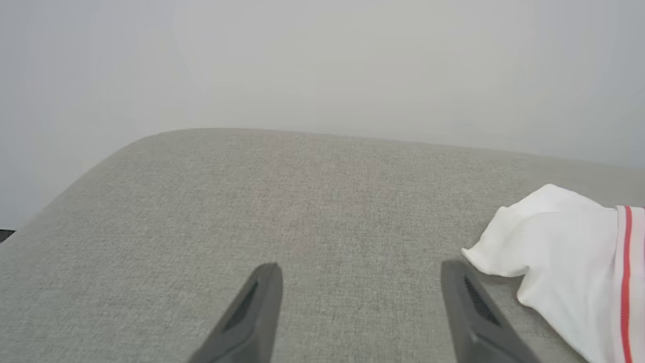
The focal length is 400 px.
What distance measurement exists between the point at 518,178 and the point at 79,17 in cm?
58.9

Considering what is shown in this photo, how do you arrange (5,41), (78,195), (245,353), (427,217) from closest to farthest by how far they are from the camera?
(245,353), (427,217), (78,195), (5,41)

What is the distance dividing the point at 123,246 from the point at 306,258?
123 mm

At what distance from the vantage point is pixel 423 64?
543 mm

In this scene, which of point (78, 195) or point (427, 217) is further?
point (78, 195)

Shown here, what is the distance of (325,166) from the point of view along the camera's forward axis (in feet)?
1.167

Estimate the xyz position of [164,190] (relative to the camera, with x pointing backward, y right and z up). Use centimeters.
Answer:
(-33.4, -12.4, -0.8)

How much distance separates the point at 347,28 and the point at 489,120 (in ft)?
0.774

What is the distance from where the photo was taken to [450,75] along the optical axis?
0.546 meters

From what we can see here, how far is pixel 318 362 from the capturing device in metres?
0.189

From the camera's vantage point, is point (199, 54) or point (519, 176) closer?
point (519, 176)

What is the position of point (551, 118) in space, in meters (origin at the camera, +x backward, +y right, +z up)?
(-0.555, 0.327, 0.091)

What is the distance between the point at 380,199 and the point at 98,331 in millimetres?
193

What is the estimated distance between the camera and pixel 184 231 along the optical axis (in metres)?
0.283

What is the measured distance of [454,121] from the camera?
576 millimetres

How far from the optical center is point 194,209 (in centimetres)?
30.5

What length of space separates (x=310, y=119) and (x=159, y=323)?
42.7cm

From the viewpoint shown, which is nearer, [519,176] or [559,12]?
[519,176]

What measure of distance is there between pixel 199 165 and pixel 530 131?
459 mm

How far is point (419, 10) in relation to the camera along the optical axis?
1.678 feet

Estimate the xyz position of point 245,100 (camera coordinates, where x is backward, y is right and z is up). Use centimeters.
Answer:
(-60.4, -11.0, 11.6)

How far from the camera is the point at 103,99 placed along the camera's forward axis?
0.637 meters

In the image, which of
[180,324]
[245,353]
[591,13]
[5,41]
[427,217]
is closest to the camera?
[245,353]
